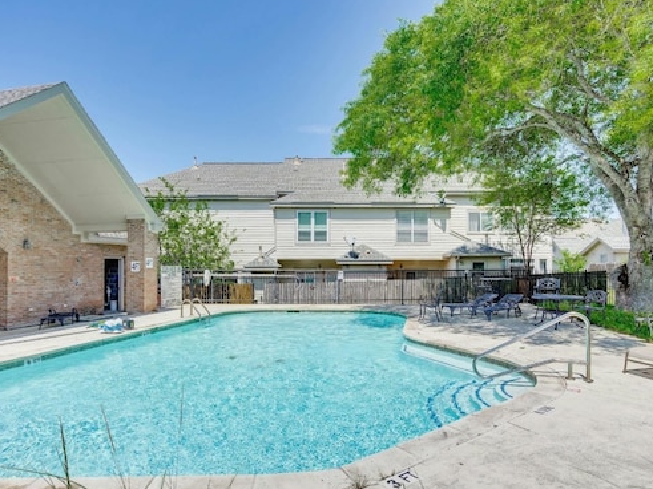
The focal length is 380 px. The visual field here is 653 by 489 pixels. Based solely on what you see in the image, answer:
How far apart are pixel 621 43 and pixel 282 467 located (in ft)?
37.3

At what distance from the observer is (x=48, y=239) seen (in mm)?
12980

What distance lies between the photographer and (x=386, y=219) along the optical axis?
888 inches

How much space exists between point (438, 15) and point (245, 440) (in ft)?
35.7

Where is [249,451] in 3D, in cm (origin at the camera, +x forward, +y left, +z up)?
(480, 101, -271)

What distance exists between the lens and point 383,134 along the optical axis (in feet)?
40.8

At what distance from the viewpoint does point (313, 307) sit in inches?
701

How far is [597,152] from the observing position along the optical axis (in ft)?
38.1

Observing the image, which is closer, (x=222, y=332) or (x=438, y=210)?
(x=222, y=332)

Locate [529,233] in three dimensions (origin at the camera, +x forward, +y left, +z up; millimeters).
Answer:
(19885, -10655, 553)

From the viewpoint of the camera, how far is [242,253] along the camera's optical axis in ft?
74.8

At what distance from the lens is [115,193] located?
44.4ft

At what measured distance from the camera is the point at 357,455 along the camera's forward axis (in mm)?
4720

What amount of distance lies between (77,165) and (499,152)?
15065 millimetres

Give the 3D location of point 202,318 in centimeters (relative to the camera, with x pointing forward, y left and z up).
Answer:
(1437, 480, -288)

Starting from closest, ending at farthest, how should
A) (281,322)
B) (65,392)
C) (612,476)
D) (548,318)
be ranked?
(612,476), (65,392), (548,318), (281,322)

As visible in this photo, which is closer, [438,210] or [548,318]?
[548,318]

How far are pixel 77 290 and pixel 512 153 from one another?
17661 millimetres

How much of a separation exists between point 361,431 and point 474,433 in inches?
77.1

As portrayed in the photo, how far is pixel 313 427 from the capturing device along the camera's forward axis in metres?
5.58

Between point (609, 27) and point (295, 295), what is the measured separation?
15464mm

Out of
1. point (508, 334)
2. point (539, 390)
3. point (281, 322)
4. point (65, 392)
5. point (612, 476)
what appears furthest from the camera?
point (281, 322)
